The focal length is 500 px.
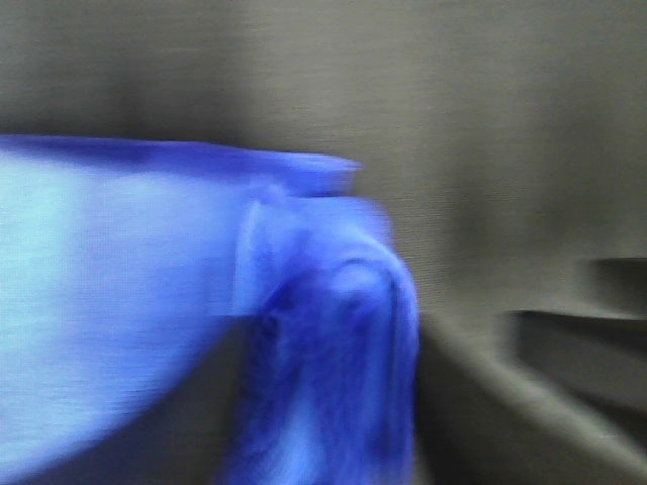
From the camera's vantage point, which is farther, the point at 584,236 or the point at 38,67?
the point at 584,236

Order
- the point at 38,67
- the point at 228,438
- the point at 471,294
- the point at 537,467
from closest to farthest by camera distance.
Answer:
the point at 537,467 → the point at 228,438 → the point at 38,67 → the point at 471,294

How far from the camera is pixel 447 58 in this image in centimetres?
27.3

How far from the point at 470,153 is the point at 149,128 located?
0.576 feet

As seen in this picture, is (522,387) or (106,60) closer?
(106,60)

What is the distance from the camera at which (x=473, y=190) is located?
0.29 meters

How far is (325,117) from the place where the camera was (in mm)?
239

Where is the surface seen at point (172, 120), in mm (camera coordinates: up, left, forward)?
(41, 61, 205)

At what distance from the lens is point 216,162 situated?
21.4 centimetres

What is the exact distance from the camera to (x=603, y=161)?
33.9cm

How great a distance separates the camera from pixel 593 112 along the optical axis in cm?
33.2

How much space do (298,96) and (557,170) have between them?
0.18 meters

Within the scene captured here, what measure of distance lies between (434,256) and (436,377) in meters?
0.19

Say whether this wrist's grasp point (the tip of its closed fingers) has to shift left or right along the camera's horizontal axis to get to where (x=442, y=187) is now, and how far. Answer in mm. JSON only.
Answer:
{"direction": "right", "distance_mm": 67}

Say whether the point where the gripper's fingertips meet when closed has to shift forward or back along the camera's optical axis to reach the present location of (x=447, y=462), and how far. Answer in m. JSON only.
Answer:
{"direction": "back", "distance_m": 0.048}

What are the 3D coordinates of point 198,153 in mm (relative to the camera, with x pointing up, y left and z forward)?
(28, 52, 210)

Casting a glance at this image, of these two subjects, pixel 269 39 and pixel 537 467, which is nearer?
pixel 537 467

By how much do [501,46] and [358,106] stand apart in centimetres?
10.6

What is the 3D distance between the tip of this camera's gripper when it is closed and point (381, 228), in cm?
14.2

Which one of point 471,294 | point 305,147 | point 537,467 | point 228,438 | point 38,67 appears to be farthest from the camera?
point 471,294

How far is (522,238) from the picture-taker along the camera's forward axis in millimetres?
307

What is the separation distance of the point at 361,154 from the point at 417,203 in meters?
0.04

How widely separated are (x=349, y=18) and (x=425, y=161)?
83mm

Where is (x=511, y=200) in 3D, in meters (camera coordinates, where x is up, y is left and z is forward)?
(0.012, -0.114, 0.302)

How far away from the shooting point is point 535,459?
0.06m

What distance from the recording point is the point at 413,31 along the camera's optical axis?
26.2 centimetres

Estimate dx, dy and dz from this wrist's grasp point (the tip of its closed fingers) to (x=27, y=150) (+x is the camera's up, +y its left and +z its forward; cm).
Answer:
(5.7, 10.5, 5.9)
